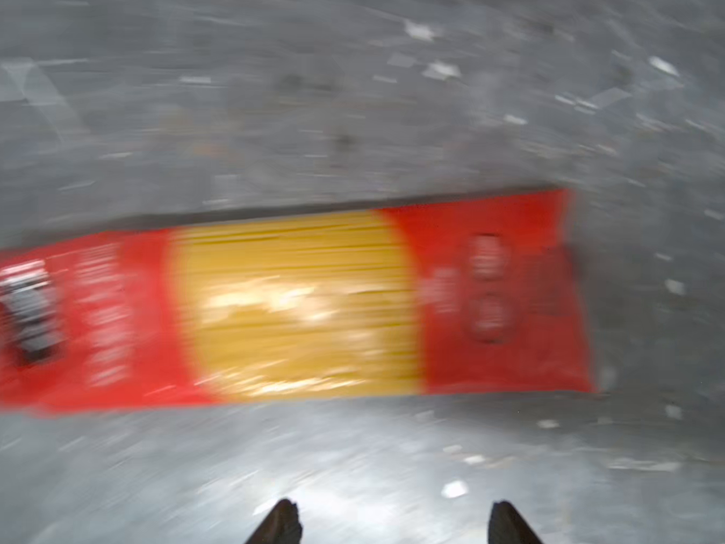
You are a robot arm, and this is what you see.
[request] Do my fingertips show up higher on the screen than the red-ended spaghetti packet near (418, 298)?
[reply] No
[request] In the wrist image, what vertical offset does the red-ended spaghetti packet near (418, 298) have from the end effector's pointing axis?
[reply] Up 0.018 m
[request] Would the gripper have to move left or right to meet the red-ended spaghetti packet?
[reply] Right
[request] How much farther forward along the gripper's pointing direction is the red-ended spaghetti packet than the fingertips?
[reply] 0.086 m
